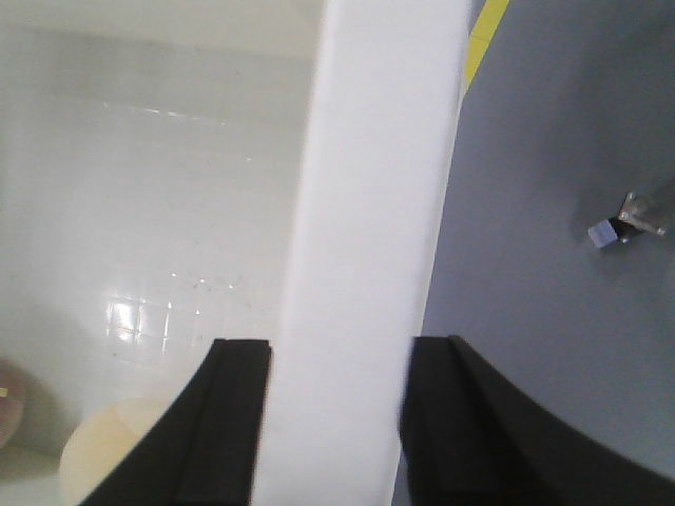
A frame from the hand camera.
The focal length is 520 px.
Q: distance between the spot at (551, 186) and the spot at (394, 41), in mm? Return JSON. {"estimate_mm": 1059}
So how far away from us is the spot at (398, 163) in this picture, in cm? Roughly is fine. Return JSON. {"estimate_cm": 10}
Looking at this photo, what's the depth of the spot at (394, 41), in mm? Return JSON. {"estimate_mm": 99}
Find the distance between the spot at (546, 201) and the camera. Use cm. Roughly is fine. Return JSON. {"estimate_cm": 109}
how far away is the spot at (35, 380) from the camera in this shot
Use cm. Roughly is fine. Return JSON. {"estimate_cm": 44}
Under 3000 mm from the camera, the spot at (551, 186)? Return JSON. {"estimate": true}
